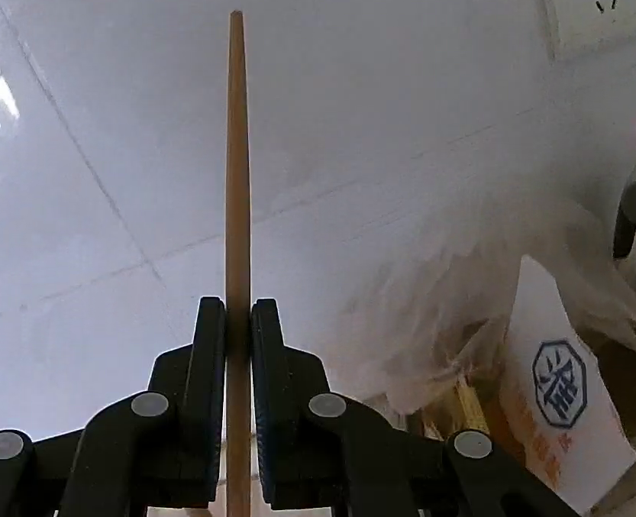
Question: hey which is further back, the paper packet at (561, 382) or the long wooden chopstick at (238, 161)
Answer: The paper packet, it's more distant.

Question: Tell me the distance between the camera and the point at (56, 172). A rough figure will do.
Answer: It's 21 centimeters away.

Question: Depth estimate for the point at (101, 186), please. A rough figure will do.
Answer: It's roughly 22 centimeters from the lens.

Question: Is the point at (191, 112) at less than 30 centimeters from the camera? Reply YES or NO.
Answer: YES

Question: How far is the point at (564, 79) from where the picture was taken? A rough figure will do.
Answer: That's 23 centimeters.

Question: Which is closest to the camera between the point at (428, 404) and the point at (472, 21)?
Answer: The point at (472, 21) is nearer the lens.

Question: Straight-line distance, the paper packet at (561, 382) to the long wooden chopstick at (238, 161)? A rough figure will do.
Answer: Somewhere around 18 centimeters.

